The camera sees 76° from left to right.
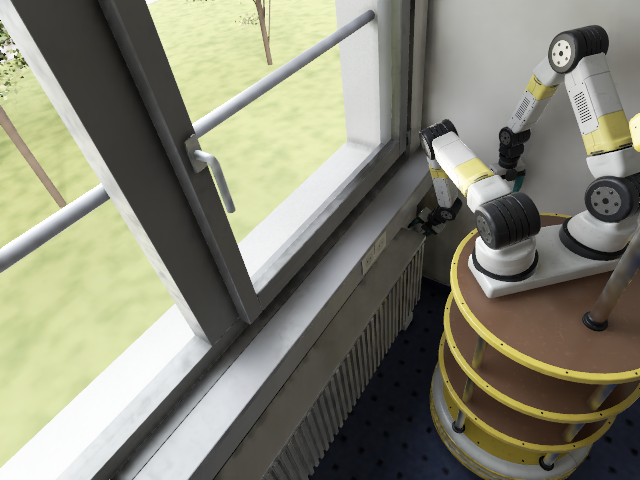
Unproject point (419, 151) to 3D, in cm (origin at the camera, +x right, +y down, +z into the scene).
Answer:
(41.0, -36.5, 168.0)

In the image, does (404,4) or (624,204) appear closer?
(624,204)

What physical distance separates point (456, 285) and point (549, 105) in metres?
0.698

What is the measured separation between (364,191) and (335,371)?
2.023ft

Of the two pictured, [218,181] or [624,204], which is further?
[624,204]

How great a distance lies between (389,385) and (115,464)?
127.0 cm

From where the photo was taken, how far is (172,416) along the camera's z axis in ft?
3.291

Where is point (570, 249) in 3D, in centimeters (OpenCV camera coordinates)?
(69.5, 2.6, 113.1)

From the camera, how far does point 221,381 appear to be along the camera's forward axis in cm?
105.4

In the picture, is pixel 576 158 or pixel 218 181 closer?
pixel 218 181

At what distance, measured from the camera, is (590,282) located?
1.108 meters

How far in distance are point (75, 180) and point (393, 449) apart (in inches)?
407.91

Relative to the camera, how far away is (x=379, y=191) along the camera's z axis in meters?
1.528

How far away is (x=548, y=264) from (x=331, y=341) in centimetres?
70.9

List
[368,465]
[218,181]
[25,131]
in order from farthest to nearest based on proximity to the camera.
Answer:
1. [25,131]
2. [368,465]
3. [218,181]

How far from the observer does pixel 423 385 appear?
1.879 metres

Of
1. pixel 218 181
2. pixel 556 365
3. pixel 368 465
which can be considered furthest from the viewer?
pixel 368 465

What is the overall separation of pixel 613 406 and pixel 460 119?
3.412 ft

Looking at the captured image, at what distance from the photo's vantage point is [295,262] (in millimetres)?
1198

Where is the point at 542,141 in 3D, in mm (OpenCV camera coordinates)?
(775, -343, 1420)

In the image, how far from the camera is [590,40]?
1006 millimetres

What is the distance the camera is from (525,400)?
44.34 inches

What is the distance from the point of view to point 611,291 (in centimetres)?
92.1
